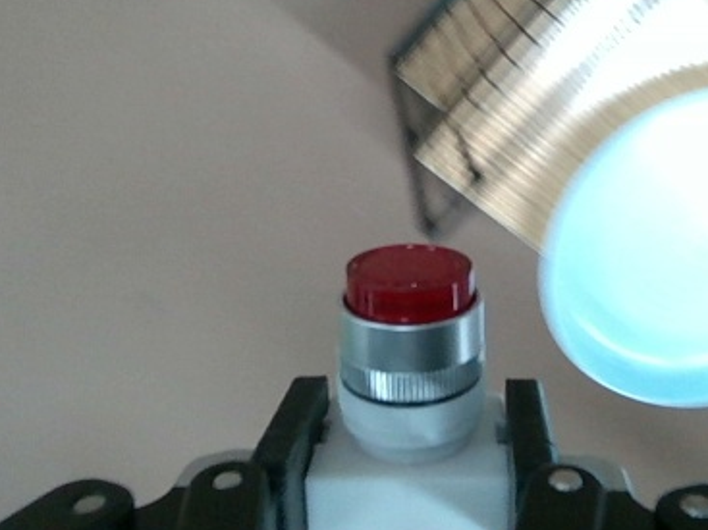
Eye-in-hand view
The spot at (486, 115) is 16.3 cm above the table.
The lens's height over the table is 49.2 cm.
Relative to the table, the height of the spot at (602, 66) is 16.1 cm.
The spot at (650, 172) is 16.4 cm above the table.
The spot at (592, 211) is 16.4 cm above the table.
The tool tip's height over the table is 36.4 cm.
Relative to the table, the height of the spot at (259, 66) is 0.0 cm.
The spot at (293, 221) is 0.0 cm above the table.
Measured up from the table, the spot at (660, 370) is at 16.5 cm.
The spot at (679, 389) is 17.0 cm above the table.
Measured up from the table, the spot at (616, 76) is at 16.0 cm.
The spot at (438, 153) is 15.8 cm above the table.
